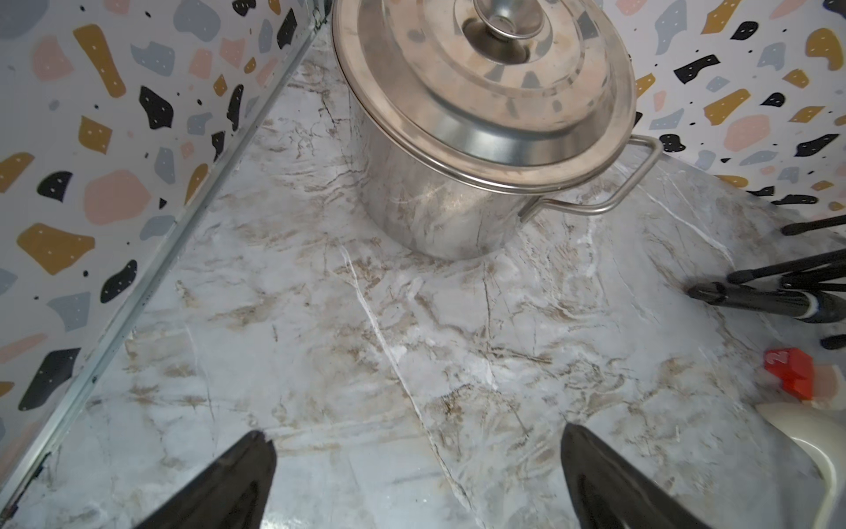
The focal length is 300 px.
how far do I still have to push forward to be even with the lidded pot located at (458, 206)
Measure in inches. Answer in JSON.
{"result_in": 7.8}
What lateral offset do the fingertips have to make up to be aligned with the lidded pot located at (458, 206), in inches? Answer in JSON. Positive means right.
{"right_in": 1.4}
